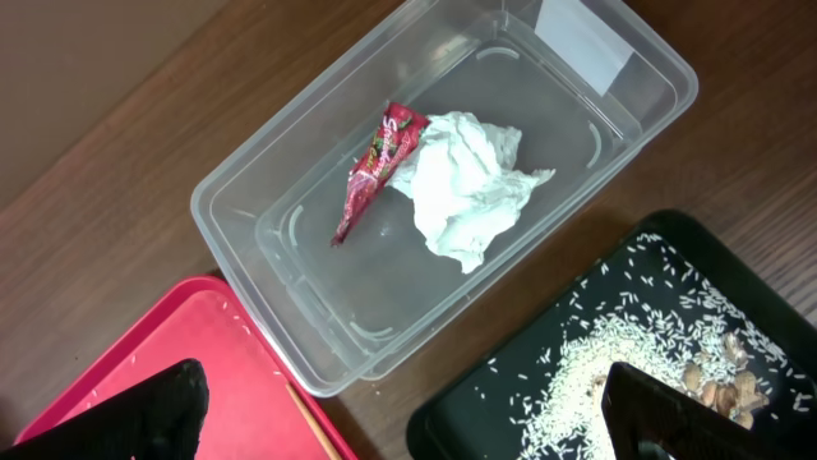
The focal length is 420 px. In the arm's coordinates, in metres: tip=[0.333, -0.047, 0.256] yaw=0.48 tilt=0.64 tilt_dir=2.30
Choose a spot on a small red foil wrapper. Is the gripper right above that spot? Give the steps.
Small red foil wrapper: pixel (396, 141)
Going straight down, the gripper lands at: (463, 328)
Error right in the image ≈ -0.052 m
Error up in the image ≈ 0.156 m
Image right, in the arm's axes = (cos(yaw), sin(yaw)) = (cos(0.48), sin(0.48)) = (0.887, 0.462)
Image up, in the arm's axes = (-sin(yaw), cos(yaw)) = (-0.462, 0.887)
Move = error right × image right + error up × image up = -0.052 × (0.887, 0.462) + 0.156 × (-0.462, 0.887) = (-0.118, 0.114) m
Target = tip + move = (0.333, -0.047) + (-0.118, 0.114) = (0.215, 0.067) m
Distance to move = √((-0.118)² + 0.114²) = 0.164 m
Lined up (within 0.02 m)? 0.164 ≥ 0.02, so no
